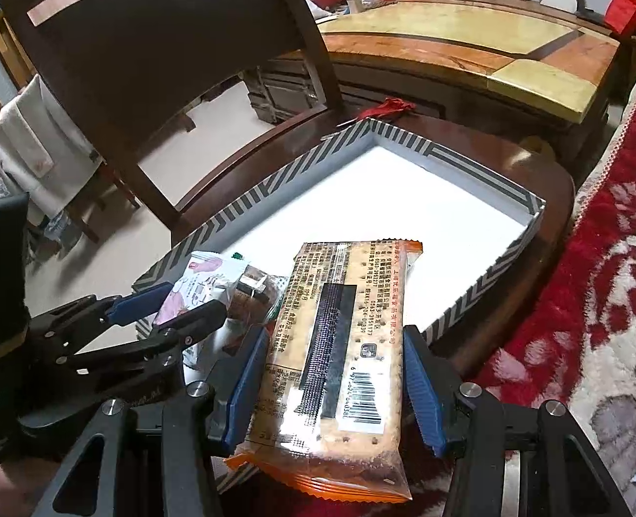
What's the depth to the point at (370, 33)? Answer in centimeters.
65.2
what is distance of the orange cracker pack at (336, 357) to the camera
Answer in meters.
0.107
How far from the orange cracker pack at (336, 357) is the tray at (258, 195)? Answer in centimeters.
23.6
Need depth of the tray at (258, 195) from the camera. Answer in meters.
0.308
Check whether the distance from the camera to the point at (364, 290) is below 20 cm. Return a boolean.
true
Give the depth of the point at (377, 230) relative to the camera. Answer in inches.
10.3
